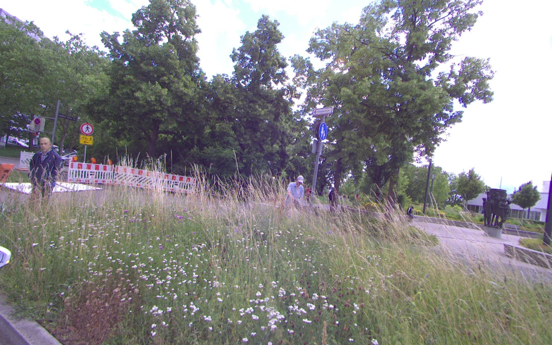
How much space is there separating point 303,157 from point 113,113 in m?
30.3

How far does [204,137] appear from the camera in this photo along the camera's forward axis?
1797 cm

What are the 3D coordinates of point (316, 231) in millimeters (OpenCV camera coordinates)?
(836, 1026, 5970)

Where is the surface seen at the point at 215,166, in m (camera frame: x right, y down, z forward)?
(-3.67, -0.80, 16.73)

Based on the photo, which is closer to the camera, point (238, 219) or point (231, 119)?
point (238, 219)

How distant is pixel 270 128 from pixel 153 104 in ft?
23.1

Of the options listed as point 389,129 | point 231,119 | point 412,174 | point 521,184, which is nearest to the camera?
point 389,129

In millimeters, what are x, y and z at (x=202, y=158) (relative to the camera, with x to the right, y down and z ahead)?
(-5198, -1452, 19659)

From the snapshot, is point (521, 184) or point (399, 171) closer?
point (399, 171)

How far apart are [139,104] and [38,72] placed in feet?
74.0

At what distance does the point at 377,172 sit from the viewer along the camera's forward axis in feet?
94.5

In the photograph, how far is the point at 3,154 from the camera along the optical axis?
28.0 meters

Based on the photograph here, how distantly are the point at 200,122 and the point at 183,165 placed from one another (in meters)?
2.87

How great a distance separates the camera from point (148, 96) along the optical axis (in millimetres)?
14455

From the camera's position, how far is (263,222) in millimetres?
5566

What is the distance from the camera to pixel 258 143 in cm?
1895

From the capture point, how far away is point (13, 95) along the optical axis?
28.4m

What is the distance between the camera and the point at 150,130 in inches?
834

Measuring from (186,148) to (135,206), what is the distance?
51.8 feet

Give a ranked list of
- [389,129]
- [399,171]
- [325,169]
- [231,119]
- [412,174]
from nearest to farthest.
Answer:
[389,129]
[399,171]
[231,119]
[325,169]
[412,174]

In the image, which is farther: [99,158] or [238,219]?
[99,158]

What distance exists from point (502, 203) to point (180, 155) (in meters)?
23.3

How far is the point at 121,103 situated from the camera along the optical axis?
15952mm
